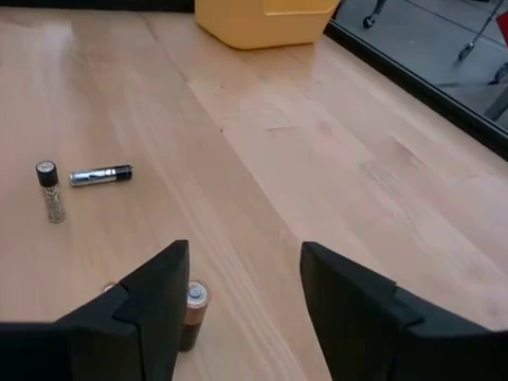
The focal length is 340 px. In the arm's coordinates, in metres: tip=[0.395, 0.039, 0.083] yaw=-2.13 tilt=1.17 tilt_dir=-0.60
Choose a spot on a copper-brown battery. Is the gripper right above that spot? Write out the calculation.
Copper-brown battery: pixel (197, 290)
Spot straight below the gripper: (216, 363)
Gap right in the image ~ -0.013 m
Gap up in the image ~ 0.010 m
Image right, in the arm's axes = (cos(yaw), sin(yaw)) = (cos(-2.13), sin(-2.13)) = (-0.531, -0.848)
Image up, in the arm's axes = (-sin(yaw), cos(yaw)) = (0.848, -0.531)
Move = gap right * image right + gap up * image up = -0.013 * (-0.531, -0.848) + 0.010 * (0.848, -0.531) = (0.015, 0.006) m
Goal = tip + move = (0.395, 0.039) + (0.015, 0.006) = (0.410, 0.045) m
Length of the move = sqrt(0.015**2 + 0.006**2) = 0.016 m
Lined up (within 0.02 m)? 0.016 < 0.02, so yes
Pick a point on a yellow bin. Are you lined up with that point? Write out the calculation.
Yellow bin: pixel (253, 24)
Spot straight below the gripper: (216, 363)
Gap right in the image ~ 0.043 m
Gap up in the image ~ 0.394 m
Image right, in the arm's axes = (cos(yaw), sin(yaw)) = (cos(-2.13), sin(-2.13)) = (-0.531, -0.848)
Image up, in the arm's axes = (-sin(yaw), cos(yaw)) = (0.848, -0.531)
Move = gap right * image right + gap up * image up = 0.043 * (-0.531, -0.848) + 0.394 * (0.848, -0.531) = (0.311, -0.246) m
Goal = tip + move = (0.395, 0.039) + (0.311, -0.246) = (0.706, -0.207) m
Length of the move = sqrt(0.311**2 + (-0.246)**2) = 0.397 m
Lined up (within 0.02 m)? 0.397 >= 0.02, so no
